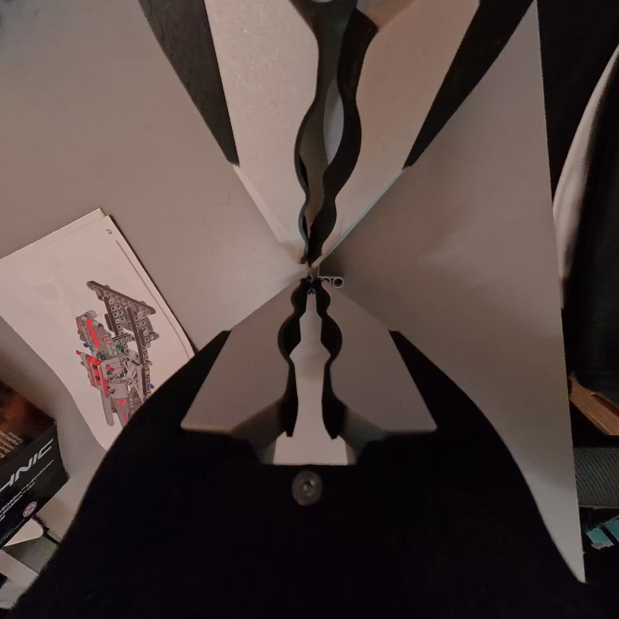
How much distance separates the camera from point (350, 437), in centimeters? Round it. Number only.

7

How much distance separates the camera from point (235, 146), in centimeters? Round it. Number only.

8

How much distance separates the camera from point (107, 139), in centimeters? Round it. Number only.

15

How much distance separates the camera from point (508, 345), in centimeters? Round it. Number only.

18

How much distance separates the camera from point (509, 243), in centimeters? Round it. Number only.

16

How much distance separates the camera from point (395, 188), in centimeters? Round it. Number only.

15

